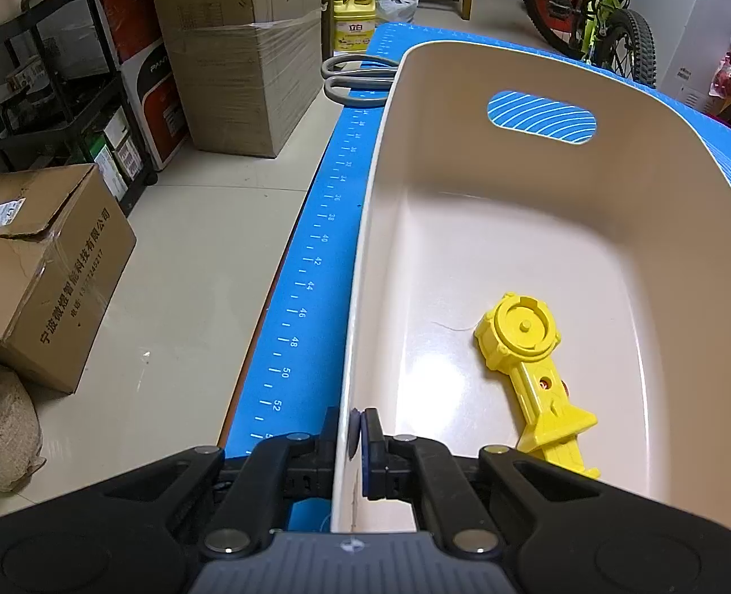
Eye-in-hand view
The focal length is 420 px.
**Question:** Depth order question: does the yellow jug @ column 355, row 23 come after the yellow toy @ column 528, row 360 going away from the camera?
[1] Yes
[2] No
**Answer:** 1

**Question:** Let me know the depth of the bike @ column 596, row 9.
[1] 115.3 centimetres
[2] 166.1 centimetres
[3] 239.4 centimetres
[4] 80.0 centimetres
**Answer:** 4

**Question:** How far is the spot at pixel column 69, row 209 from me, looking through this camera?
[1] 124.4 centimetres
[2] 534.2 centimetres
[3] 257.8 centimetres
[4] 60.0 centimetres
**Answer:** 4

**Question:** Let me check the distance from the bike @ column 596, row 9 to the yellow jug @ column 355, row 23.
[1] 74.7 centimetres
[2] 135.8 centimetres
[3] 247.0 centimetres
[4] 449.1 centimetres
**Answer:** 1

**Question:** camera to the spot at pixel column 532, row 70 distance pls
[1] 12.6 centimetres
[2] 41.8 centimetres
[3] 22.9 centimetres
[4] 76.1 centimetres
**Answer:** 3

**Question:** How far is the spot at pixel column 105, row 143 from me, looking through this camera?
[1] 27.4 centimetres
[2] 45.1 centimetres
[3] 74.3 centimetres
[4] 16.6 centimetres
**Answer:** 3

